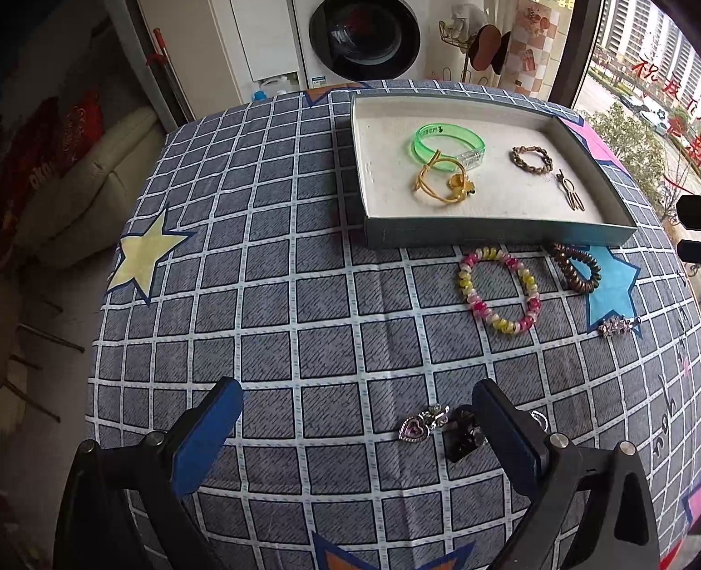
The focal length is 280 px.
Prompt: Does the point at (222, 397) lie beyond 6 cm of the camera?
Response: Yes.

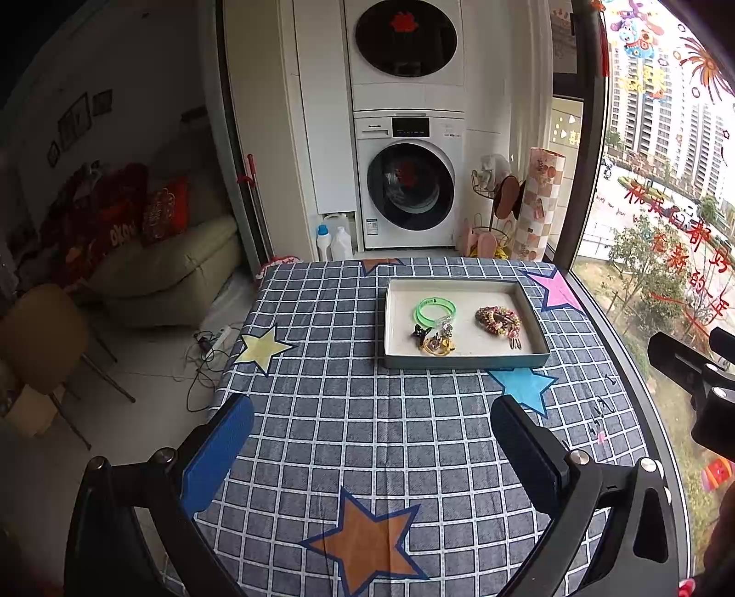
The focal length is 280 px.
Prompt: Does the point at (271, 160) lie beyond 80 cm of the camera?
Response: Yes.

